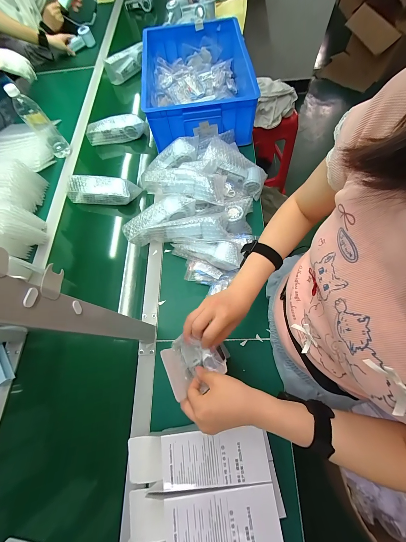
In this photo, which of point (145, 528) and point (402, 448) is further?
point (145, 528)

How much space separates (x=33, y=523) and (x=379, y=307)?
821mm

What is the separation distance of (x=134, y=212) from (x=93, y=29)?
119.8cm

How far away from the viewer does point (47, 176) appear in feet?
2.399

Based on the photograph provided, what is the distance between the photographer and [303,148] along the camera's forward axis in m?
1.648

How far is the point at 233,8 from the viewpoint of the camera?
38.14 inches

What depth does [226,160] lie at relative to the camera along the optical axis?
0.594m

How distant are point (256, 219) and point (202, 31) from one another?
2.352 feet

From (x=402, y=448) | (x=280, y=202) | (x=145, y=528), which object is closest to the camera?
(x=402, y=448)

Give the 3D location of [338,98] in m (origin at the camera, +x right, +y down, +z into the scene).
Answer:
(1.222, -1.559, 1.819)

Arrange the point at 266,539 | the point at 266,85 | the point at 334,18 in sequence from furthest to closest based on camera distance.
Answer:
1. the point at 334,18
2. the point at 266,85
3. the point at 266,539

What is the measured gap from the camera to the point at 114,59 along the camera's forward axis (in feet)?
2.796

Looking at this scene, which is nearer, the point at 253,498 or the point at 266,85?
the point at 253,498

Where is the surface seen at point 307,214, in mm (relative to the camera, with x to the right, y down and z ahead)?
(180, -100, 361)

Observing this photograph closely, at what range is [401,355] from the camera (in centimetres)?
17.0

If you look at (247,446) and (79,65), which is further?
(79,65)

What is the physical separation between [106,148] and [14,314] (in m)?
0.829

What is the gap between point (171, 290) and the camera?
58.4 centimetres

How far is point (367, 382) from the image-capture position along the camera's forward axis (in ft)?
0.659

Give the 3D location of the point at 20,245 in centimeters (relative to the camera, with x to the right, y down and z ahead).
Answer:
(-51.3, -7.6, 62.3)

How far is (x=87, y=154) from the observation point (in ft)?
2.693

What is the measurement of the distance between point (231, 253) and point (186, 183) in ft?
0.721

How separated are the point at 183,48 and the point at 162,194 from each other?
2.234 ft
